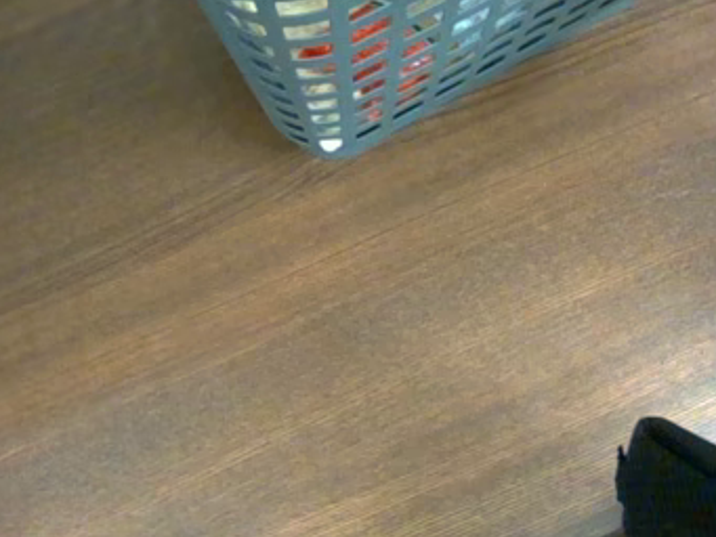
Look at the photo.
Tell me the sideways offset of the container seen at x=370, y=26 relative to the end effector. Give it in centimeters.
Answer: 4.3 right
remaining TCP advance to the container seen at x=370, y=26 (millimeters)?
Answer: 308
